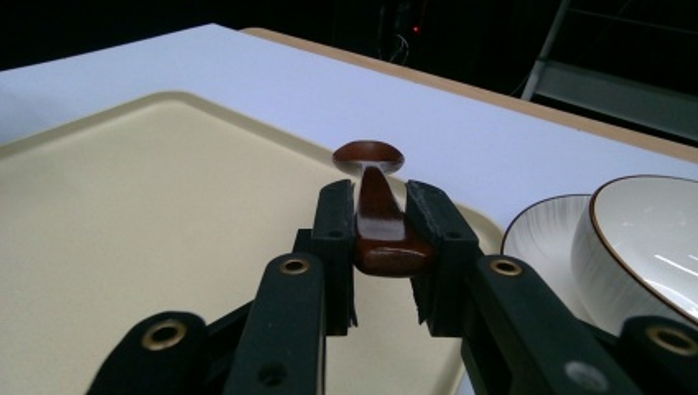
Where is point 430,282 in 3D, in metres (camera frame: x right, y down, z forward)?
(0.020, 0.020, 0.084)

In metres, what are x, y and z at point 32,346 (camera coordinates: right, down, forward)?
(-0.158, 0.074, 0.178)

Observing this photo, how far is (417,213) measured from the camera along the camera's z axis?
0.10m

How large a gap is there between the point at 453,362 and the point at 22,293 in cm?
23.9

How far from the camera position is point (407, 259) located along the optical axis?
0.08 m

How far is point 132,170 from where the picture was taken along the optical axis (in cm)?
29.2

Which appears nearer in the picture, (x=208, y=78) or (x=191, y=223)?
(x=191, y=223)

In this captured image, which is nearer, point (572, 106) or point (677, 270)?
point (677, 270)

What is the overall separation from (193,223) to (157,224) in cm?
2.4

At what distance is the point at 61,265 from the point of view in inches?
8.48

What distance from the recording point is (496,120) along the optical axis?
1.315 feet

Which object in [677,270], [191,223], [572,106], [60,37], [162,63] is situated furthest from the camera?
[572,106]

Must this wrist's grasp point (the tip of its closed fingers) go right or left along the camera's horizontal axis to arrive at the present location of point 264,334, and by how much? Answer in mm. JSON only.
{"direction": "left", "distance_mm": 22}

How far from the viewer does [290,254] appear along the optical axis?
7.7 centimetres

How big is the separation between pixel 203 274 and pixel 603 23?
1.68m

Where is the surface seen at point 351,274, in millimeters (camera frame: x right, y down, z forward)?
(1, 18, 83)

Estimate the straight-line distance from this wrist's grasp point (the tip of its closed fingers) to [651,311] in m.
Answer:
0.11

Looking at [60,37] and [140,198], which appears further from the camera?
[60,37]

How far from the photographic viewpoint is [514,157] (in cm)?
34.3

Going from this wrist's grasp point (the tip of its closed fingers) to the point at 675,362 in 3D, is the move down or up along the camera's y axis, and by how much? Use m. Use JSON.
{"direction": "down", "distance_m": 0.016}

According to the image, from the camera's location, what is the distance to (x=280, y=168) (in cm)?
30.3

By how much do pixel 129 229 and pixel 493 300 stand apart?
249 mm

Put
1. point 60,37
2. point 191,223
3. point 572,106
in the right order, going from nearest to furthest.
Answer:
point 191,223
point 60,37
point 572,106

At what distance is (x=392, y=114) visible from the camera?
1.308 ft

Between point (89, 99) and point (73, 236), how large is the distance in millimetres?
225

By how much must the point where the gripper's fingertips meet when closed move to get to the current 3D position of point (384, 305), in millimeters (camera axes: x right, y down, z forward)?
(12, 53, 92)

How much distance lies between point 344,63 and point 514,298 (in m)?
0.49
